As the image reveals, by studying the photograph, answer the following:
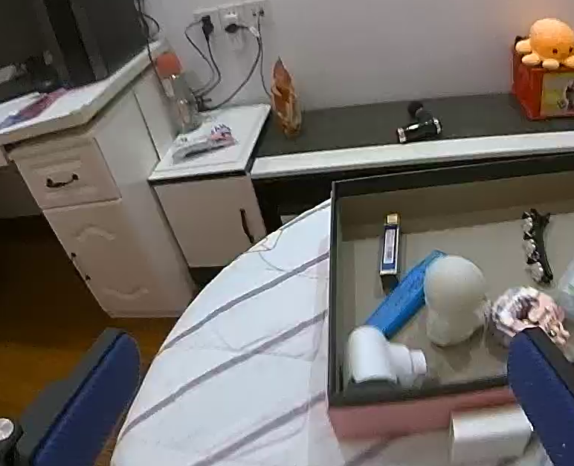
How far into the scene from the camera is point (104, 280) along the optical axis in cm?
134.3

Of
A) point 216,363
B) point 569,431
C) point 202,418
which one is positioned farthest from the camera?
point 216,363

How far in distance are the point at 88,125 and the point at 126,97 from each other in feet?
0.61

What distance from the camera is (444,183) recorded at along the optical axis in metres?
0.42

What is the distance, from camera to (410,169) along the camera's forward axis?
3.680 ft

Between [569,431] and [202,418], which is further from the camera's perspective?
[202,418]

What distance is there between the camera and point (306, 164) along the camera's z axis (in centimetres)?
119.2

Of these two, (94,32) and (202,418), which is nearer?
(202,418)

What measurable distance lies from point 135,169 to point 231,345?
94.4 centimetres

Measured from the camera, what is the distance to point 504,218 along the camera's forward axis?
1.380ft

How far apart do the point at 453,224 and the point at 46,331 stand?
1.51 metres

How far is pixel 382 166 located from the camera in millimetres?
1131

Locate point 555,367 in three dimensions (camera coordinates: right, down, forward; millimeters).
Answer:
(57, 30, 84)

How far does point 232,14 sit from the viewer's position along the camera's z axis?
1.28m

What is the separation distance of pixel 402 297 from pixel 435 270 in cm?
6.1

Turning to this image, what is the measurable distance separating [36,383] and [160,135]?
0.91 meters

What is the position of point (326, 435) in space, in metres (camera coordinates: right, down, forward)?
(0.026, 0.142, 0.299)

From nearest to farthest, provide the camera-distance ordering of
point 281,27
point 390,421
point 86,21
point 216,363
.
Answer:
point 390,421 < point 216,363 < point 86,21 < point 281,27

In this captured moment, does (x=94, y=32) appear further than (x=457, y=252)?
Yes

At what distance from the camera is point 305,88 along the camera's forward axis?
4.642ft

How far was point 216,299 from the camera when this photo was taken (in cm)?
42.8

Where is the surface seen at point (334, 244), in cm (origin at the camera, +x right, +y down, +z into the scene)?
(3.9, 1.0, 38.1)

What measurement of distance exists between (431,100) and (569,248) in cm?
108.5
